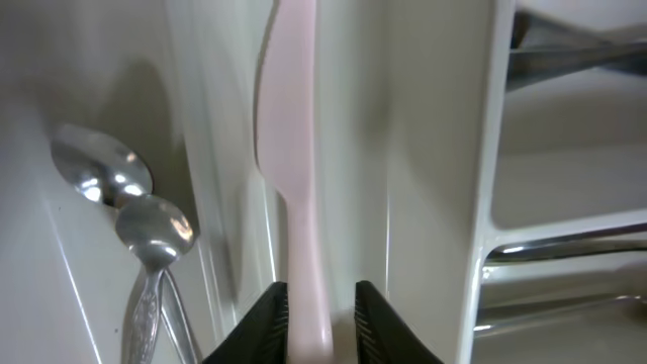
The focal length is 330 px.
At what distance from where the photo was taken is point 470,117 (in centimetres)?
9.9

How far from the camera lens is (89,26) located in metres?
0.110

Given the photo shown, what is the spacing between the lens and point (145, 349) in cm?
15.1

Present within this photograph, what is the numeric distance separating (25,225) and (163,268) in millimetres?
53

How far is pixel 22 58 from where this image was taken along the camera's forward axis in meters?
0.110

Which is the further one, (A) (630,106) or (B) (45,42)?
(A) (630,106)

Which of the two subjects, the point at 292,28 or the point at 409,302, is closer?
the point at 292,28

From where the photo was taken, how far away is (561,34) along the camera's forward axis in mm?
138

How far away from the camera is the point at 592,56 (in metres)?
0.142

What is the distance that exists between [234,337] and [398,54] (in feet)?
0.349

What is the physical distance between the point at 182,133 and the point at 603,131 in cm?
19.0

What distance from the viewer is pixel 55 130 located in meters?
0.118

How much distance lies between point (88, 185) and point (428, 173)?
0.119 m

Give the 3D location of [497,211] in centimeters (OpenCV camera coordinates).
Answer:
(6.3, 1.1, 11.9)

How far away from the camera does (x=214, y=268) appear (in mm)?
143

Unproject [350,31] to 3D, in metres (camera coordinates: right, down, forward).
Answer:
(0.010, -0.058, 0.127)

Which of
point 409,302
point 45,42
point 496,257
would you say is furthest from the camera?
point 496,257
